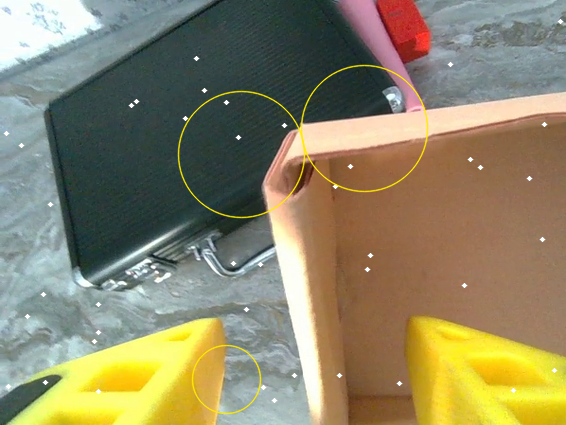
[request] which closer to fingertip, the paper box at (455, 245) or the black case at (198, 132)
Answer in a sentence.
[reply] It's the paper box.
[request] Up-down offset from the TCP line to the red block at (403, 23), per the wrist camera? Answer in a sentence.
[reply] Offset is 7.1 cm up.
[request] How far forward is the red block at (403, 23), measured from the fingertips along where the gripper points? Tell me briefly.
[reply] The red block at (403, 23): 29.7 cm.
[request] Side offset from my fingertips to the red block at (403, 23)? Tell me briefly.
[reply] Should be 8.1 cm to the right.
